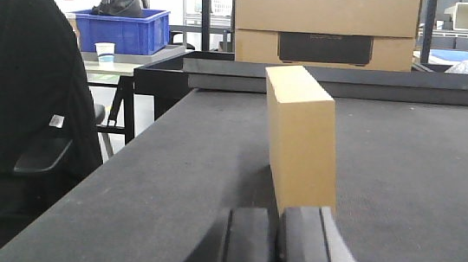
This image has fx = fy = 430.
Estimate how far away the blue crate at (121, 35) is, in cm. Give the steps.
True span ≈ 13.9 cm
Opposite edges: (121, 17), (121, 53)
Span in the image = 53 - 17 = 36 px
Depth = focal length × true span / span in the image = 430 × 13.9 / 36 = 166.0 cm
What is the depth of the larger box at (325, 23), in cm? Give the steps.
True span ≈ 44.0 cm
Opposite edges: (234, 19), (416, 28)
Span in the image = √((416 - 234)² + (28 - 19)²) = 182 px
Depth = focal length × true span / span in the image = 430 × 44.0 / 182 = 104.0 cm
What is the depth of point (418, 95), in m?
1.053
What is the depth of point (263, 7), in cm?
103.1
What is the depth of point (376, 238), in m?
0.451
